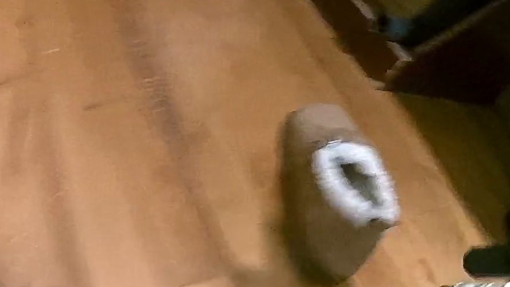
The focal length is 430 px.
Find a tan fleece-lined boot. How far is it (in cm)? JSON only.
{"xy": [338, 196], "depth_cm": 39.0}
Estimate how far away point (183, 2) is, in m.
0.570
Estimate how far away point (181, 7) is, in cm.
56.1
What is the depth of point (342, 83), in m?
0.688
